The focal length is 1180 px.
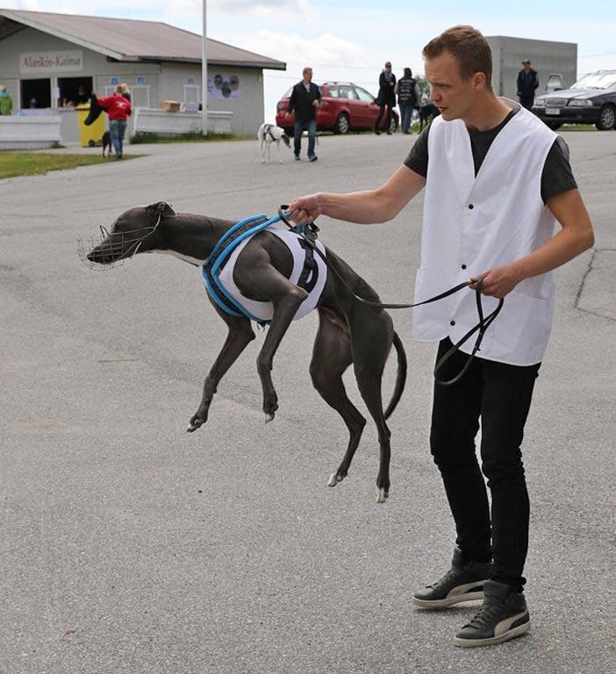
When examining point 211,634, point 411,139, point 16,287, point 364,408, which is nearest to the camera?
point 211,634

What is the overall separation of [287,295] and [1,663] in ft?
6.50

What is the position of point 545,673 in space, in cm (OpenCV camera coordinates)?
(90, 128, 449)

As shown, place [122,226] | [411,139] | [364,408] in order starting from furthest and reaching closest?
[411,139]
[364,408]
[122,226]

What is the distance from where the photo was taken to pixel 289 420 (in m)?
8.35

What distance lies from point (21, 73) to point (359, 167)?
88.2 feet

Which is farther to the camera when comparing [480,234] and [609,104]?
[609,104]

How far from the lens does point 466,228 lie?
14.5 feet

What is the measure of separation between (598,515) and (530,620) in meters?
1.57

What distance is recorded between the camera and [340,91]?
36.1 m

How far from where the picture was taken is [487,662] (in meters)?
4.59

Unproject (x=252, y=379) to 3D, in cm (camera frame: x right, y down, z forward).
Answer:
(-45, 35, 950)

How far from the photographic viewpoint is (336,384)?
455cm

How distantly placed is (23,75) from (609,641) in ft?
145

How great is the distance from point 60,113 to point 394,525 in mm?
36114

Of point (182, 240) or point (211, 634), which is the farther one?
point (211, 634)

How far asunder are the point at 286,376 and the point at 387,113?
2586 cm

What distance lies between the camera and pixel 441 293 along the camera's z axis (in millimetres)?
4543

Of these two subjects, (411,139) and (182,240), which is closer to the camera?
(182,240)

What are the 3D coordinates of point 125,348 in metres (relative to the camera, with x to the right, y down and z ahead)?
(-1.64, 0.10, 10.63)

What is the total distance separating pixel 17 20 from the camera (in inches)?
1684

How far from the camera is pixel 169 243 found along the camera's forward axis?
407 centimetres

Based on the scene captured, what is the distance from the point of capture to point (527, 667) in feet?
14.9
